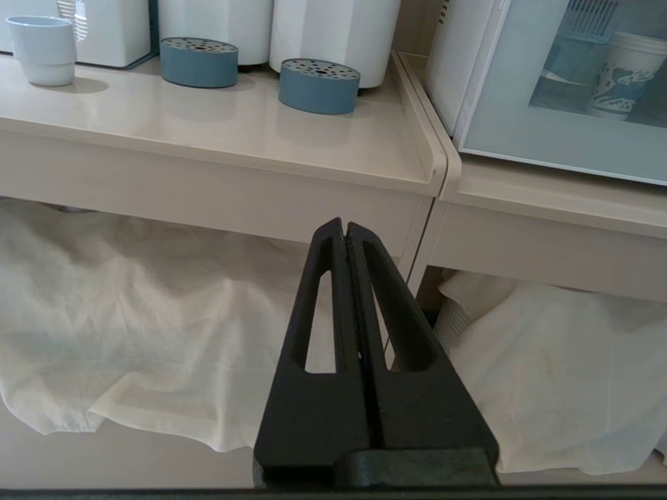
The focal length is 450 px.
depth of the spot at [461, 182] Roughly 52.7 cm
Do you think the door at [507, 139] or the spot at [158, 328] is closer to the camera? The door at [507, 139]
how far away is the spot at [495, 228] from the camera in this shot Roughly 53.6 cm
